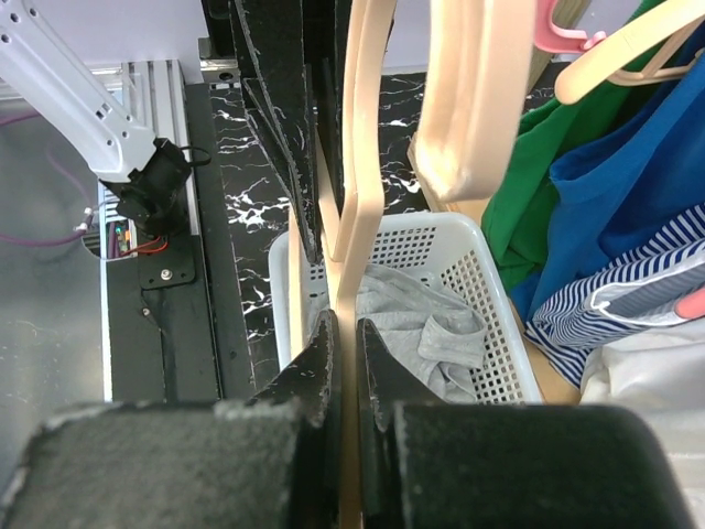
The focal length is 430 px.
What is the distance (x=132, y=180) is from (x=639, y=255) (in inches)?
22.50

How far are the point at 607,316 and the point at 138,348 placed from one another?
19.73 inches

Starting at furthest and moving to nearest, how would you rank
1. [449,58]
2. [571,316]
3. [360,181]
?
[571,316] > [360,181] > [449,58]

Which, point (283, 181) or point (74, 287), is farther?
point (74, 287)

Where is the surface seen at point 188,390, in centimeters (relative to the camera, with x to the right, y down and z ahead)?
(-20.1, 14.6, 51.5)

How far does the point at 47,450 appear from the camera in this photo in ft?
0.105

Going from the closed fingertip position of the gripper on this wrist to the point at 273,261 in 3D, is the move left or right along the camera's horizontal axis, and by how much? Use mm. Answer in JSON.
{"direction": "left", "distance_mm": 91}

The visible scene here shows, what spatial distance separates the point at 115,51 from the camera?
2.232 ft

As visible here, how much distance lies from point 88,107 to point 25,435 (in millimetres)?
363

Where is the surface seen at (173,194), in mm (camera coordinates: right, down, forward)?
(-212, -86, 497)

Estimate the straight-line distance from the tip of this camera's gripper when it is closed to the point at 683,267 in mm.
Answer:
234

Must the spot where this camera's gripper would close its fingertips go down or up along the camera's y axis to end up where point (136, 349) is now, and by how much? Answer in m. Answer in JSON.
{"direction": "down", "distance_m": 0.079}

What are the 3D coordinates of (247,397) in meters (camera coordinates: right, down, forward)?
(-0.134, 0.157, 0.526)

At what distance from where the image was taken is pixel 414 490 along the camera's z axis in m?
0.031

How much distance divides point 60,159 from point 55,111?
0.940 ft

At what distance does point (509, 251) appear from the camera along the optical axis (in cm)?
57.5

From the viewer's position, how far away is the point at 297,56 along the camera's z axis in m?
0.133

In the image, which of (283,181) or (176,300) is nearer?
(283,181)

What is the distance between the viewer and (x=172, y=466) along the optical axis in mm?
31

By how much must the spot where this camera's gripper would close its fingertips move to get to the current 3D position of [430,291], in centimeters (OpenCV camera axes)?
(9.6, 0.9, 40.5)

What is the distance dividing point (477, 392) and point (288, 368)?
1.589 ft

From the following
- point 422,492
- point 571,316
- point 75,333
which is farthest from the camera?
point 75,333

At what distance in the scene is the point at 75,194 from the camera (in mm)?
602

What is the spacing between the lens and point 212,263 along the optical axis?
0.590m

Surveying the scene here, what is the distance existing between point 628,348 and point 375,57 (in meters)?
0.525

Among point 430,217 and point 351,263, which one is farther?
point 430,217

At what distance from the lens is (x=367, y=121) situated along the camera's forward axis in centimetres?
10.6
